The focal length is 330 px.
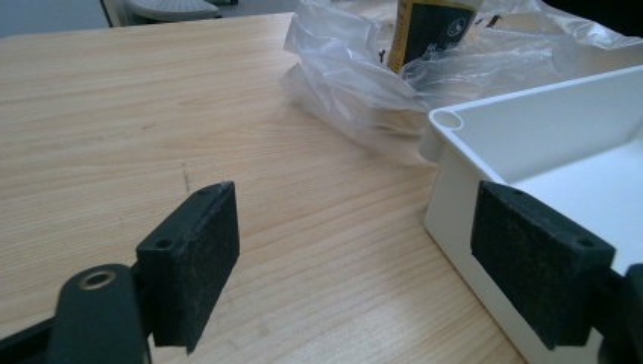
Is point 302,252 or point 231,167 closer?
point 302,252

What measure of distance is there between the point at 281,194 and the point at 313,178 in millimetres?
29

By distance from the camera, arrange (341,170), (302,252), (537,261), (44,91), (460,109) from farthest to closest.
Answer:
(44,91), (341,170), (302,252), (460,109), (537,261)

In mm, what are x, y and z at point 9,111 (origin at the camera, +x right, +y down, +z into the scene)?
(-262, -59, 275)

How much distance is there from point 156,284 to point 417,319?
15.8 centimetres

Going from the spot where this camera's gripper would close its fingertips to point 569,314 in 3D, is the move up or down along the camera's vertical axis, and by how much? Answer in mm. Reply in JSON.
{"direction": "down", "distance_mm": 20}

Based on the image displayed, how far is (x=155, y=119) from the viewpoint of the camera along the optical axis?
0.284 metres

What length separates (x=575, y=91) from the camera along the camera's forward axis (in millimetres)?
226

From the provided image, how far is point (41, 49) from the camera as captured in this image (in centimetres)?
34.6

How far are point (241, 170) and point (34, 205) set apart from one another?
13.6cm

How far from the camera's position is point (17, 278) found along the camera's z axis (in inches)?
7.20

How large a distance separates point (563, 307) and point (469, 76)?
162 millimetres

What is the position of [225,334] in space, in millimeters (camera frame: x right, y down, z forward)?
(-51, 80, 172)

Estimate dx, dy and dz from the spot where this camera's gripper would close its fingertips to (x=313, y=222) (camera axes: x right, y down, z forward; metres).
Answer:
(-0.016, 0.020, 0.111)

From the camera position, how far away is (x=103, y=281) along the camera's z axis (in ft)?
0.208

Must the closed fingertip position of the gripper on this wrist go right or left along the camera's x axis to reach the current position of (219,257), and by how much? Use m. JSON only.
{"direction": "left", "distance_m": 0.036}

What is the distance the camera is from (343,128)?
0.277 metres

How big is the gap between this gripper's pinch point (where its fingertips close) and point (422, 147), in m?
0.094

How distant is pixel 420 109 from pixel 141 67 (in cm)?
29.3

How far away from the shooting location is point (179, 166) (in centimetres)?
24.9

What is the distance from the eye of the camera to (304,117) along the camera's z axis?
30.2cm

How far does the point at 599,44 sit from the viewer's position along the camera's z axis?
30.8 centimetres

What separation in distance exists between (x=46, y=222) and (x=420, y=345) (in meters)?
0.239

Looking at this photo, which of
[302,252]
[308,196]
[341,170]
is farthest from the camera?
[341,170]

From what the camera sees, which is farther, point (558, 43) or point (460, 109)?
point (558, 43)

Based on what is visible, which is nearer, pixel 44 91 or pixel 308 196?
pixel 308 196

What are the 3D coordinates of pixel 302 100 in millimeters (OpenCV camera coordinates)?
(-17, -73, 294)
